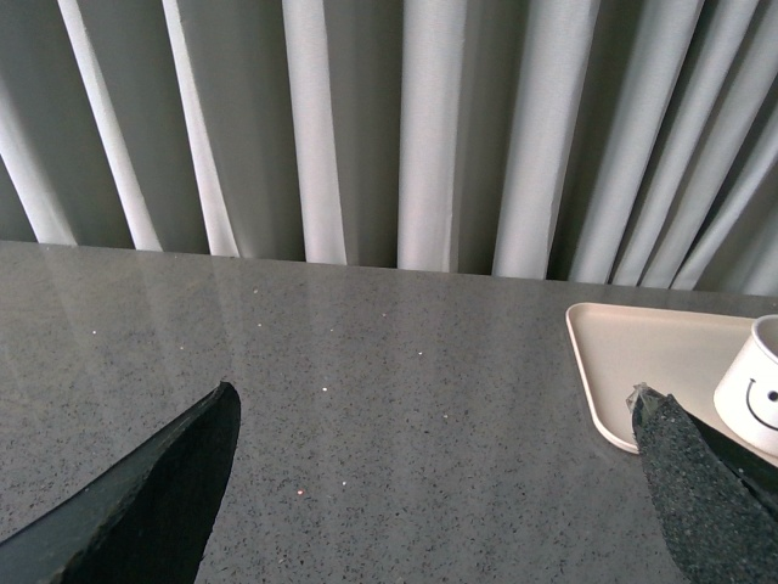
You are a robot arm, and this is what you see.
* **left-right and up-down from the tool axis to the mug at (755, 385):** Right by 291 millimetres, down by 187 millimetres
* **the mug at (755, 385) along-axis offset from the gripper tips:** 226 millimetres
